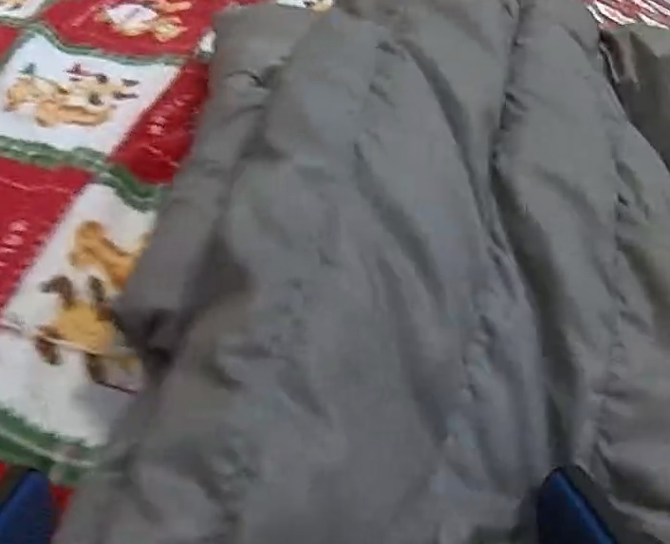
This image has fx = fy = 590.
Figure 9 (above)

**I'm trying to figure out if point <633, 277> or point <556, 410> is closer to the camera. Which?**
point <556, 410>

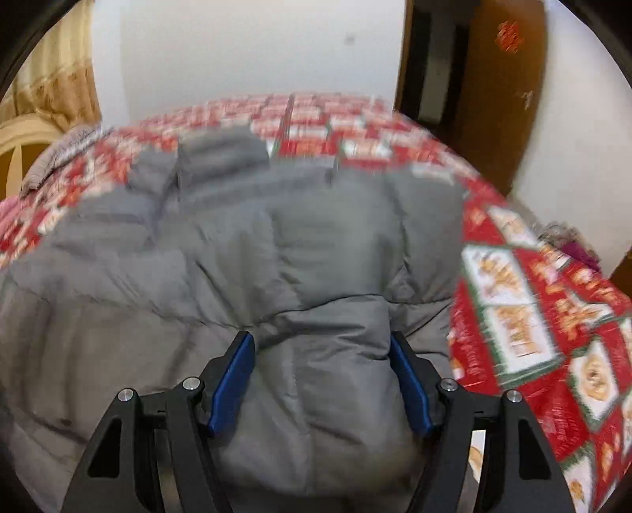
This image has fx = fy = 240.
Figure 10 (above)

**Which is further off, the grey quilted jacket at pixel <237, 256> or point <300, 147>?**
point <300, 147>

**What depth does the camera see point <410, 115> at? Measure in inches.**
115.0

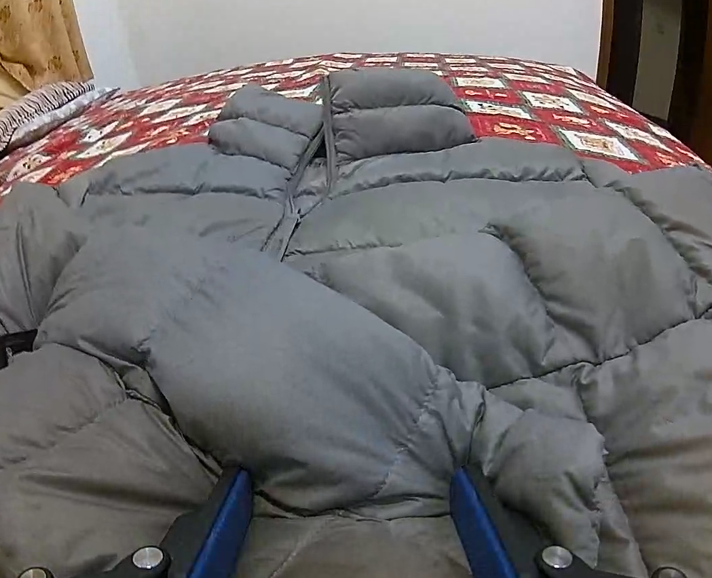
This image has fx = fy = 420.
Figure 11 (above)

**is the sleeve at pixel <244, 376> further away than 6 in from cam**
No.

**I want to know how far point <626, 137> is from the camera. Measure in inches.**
16.2

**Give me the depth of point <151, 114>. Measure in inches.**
26.0

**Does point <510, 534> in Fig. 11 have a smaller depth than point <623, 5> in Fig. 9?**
Yes.

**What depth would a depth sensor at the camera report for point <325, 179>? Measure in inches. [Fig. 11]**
10.5

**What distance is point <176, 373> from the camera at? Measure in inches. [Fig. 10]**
4.2

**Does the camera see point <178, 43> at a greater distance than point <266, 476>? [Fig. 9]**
Yes.

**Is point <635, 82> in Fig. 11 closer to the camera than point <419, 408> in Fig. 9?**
No.

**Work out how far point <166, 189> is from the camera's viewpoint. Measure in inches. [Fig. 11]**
9.8

